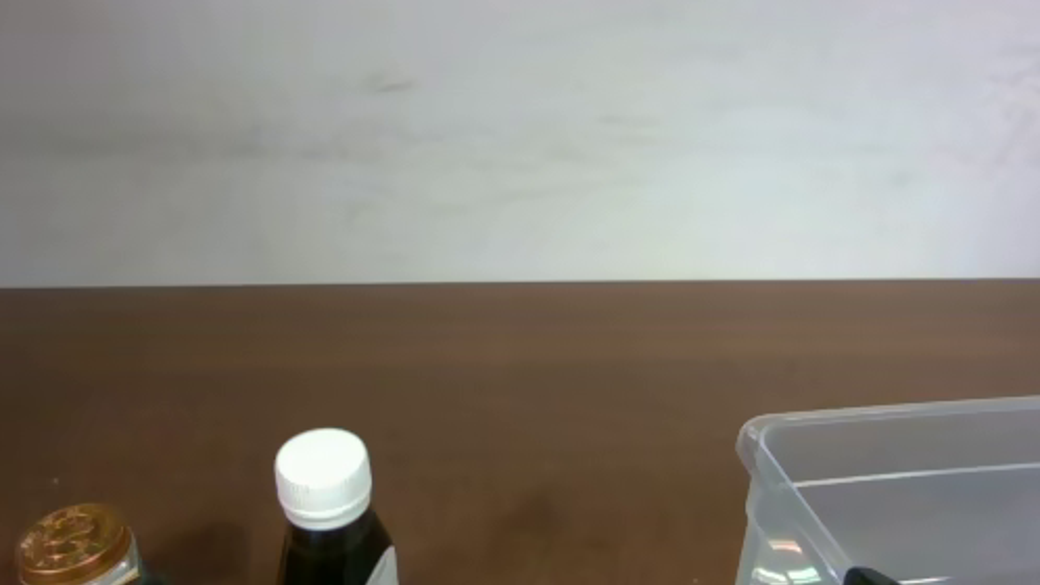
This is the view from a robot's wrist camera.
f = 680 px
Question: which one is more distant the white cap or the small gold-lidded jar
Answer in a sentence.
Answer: The small gold-lidded jar is farther.

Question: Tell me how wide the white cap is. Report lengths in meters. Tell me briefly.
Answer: Close to 0.03 m.

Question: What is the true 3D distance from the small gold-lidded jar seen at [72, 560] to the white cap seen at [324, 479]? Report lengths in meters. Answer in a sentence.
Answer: I get 0.12 m.

